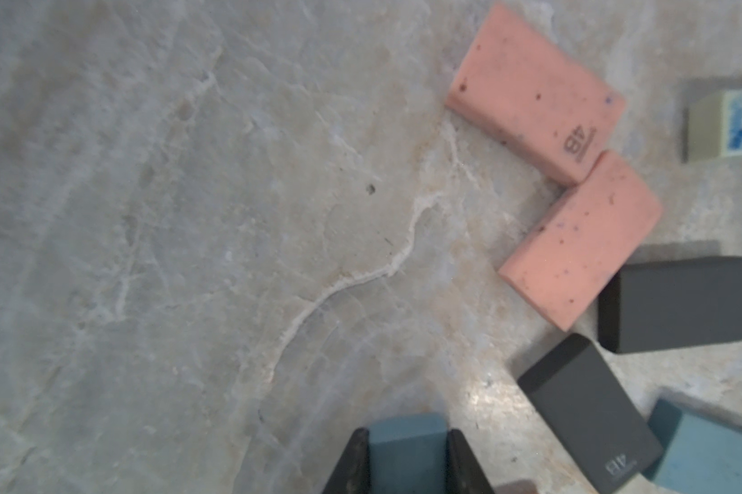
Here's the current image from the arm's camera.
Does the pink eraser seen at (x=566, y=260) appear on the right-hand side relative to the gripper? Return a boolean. true
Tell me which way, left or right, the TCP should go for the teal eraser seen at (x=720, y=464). right
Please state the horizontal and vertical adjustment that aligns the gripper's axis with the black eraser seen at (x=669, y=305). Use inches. 3.0 inches right; 1.5 inches up
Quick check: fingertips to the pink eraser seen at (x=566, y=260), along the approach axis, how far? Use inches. 0.6 inches
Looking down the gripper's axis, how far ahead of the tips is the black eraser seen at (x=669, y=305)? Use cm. 1.3 centimeters
